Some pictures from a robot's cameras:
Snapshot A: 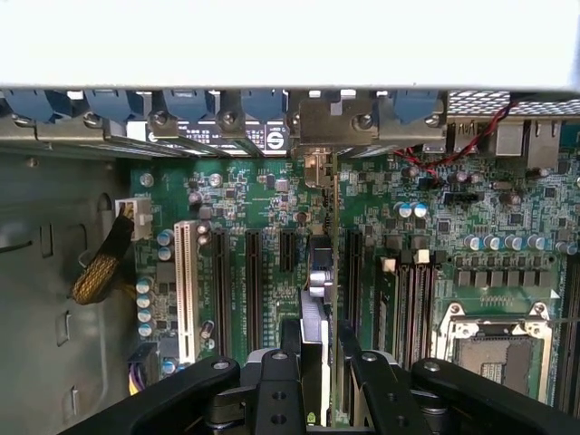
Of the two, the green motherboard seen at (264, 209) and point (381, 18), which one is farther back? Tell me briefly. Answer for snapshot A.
The green motherboard seen at (264, 209), by depth.
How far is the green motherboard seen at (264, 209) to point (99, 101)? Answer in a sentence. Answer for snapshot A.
It comes to 0.133 meters.
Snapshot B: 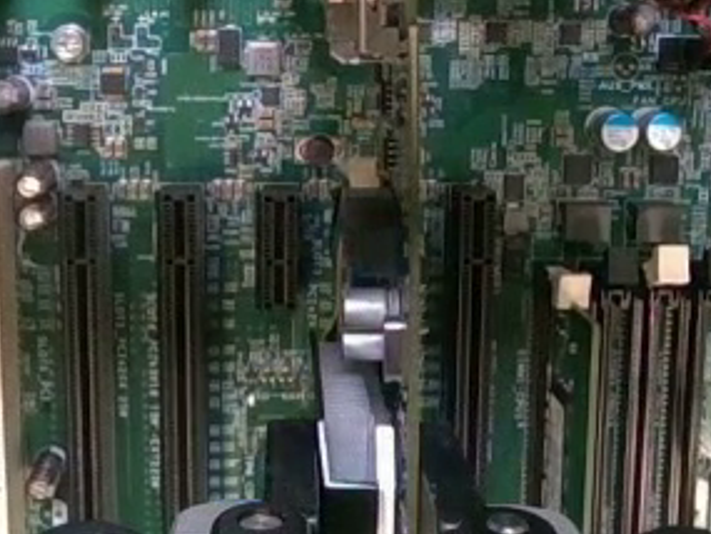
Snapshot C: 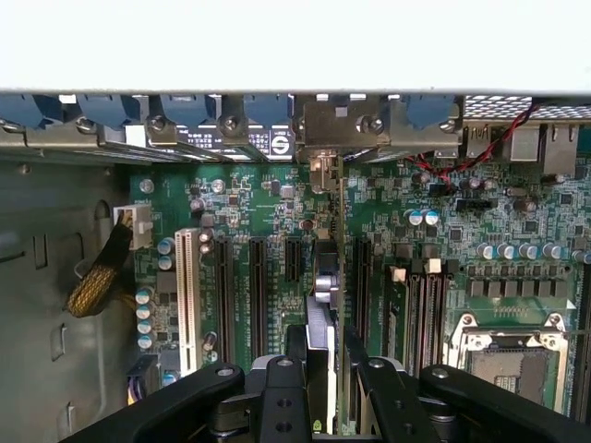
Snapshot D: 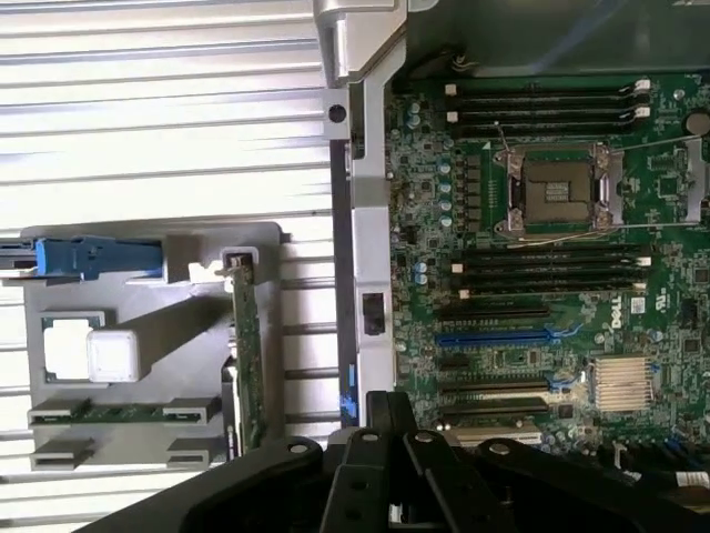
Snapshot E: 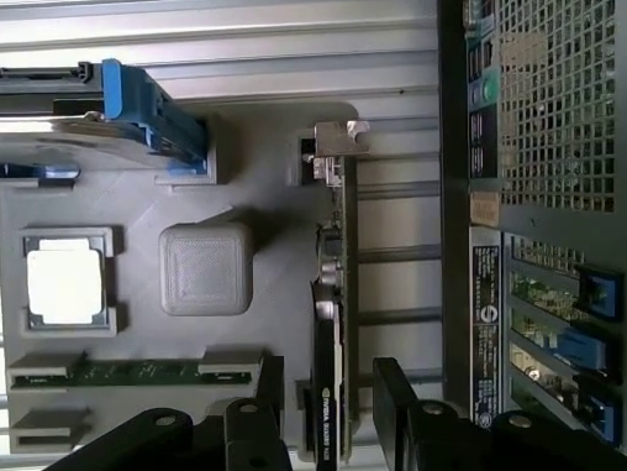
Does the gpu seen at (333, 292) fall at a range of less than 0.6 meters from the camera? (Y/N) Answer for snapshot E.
Y
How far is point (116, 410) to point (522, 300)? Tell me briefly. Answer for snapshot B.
Close to 0.092 meters.
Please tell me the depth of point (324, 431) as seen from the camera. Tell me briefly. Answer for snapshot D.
0.380 meters.
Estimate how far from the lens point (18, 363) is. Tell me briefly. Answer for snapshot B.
0.210 meters, roughly.
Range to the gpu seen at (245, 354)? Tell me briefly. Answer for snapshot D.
0.309 meters or so.
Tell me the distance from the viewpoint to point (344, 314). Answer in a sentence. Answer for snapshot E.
Point (344, 314) sits about 0.219 meters away.
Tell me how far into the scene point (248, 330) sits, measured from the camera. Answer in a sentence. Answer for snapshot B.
Point (248, 330) sits about 0.216 meters away.
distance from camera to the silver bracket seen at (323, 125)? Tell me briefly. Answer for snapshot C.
Looks like 0.103 meters.
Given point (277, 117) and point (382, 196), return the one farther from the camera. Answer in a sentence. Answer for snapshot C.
Point (382, 196) is further.
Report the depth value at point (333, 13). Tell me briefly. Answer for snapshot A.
Maybe 0.063 meters.
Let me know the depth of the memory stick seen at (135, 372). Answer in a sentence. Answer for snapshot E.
It's about 0.284 meters away.
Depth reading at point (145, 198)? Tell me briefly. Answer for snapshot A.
About 0.213 meters.
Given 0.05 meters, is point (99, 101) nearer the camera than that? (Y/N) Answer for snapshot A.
N
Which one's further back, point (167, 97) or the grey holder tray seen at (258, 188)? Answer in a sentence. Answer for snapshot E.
That's the grey holder tray seen at (258, 188).
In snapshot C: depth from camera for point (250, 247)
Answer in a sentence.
Point (250, 247) sits about 0.210 meters away.
